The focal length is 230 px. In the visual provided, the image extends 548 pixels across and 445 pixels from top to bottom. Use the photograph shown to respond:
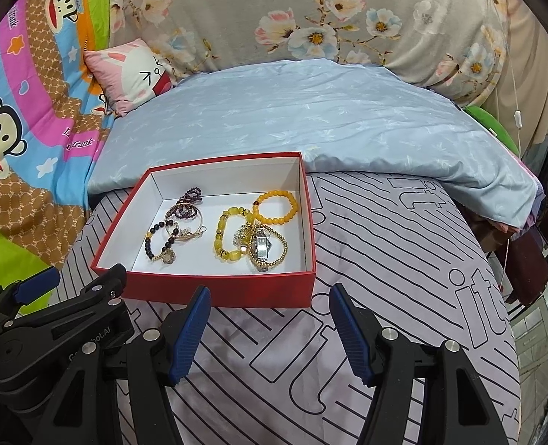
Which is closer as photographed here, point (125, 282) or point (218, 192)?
point (125, 282)

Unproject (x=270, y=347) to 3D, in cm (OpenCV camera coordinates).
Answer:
(-0.3, 11.3, 18.8)

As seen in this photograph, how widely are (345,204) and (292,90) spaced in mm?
486

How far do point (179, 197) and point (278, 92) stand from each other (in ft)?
1.520

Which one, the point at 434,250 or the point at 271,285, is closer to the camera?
the point at 271,285

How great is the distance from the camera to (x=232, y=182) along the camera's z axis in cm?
32.6

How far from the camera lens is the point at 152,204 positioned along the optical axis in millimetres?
318

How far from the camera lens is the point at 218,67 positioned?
0.876 meters

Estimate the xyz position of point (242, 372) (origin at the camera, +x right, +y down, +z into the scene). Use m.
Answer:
(-0.028, 0.134, 0.172)

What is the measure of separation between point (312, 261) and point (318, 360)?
0.305ft

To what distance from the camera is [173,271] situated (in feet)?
0.827

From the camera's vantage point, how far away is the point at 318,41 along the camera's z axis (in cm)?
77.2

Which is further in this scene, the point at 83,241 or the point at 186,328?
the point at 83,241

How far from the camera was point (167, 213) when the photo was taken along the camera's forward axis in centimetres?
30.6

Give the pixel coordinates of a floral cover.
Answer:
[342, 24]

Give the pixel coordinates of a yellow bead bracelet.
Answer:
(228, 235)

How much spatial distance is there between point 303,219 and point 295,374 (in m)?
0.175

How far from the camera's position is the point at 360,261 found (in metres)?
0.243

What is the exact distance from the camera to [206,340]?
0.194 m

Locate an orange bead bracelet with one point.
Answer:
(278, 207)

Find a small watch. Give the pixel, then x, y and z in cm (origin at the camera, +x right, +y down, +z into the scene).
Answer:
[262, 252], at (-1.3, 3.2, 24.5)

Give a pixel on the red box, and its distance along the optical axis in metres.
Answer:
(216,289), 0.186 metres
